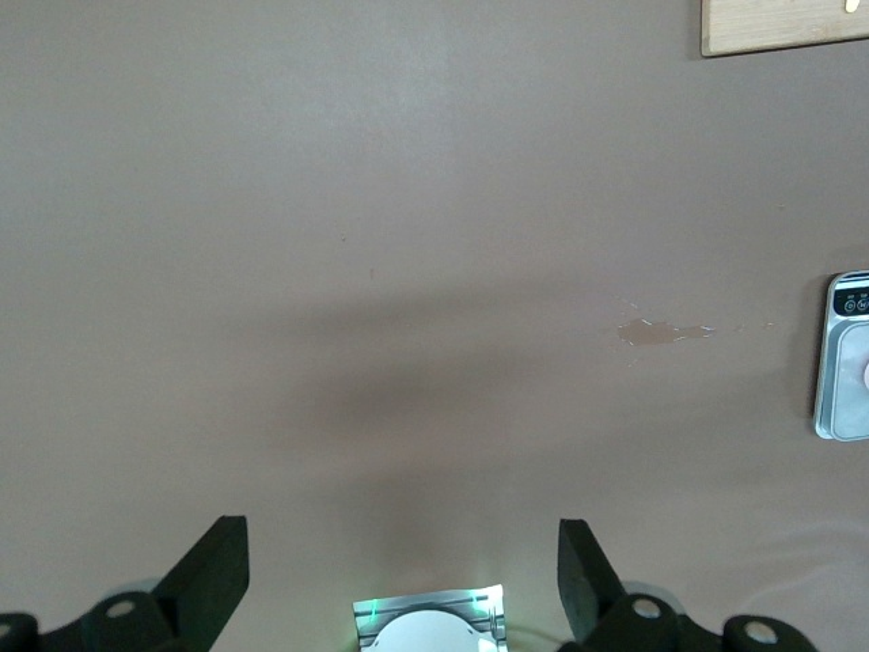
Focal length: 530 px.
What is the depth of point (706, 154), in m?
0.54
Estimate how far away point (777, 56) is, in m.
0.52
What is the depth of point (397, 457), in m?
0.62
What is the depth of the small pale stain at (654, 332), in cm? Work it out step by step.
Real size ≈ 11.1 cm
Edge pixels: (618, 332), (713, 332)
Apparent size = 713 - 618 = 95 px
Depth = focal length × real size / apparent size = 530 × 11.1 / 95 = 61.9 cm
